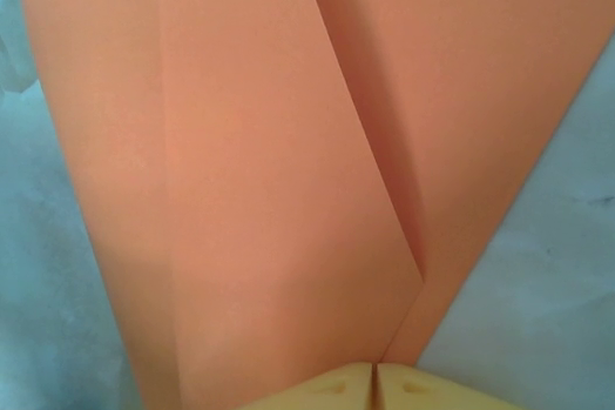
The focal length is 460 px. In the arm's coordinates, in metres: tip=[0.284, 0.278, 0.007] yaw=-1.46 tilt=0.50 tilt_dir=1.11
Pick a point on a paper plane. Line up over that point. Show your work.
Paper plane: pixel (269, 158)
Going straight down, the gripper lands at: (377, 383)
Error right in the picture ≈ -0.021 m
Error up in the picture ≈ 0.045 m
Picture right, in the arm's axes = (cos(yaw), sin(yaw)) = (cos(-1.46), sin(-1.46)) = (0.111, -0.994)
Picture up, in the arm's axes = (-sin(yaw), cos(yaw)) = (0.994, 0.111)
Move = error right × picture right + error up × picture up = -0.021 × (0.111, -0.994) + 0.045 × (0.994, 0.111) = (0.042, 0.026) m
Goal = tip + move = (0.284, 0.278) + (0.042, 0.026) = (0.326, 0.304) m
Length of the move = √(0.042² + 0.026²) = 0.049 m
Lined up before the move (within 0.02 m)? 0.049 ≥ 0.02, so no
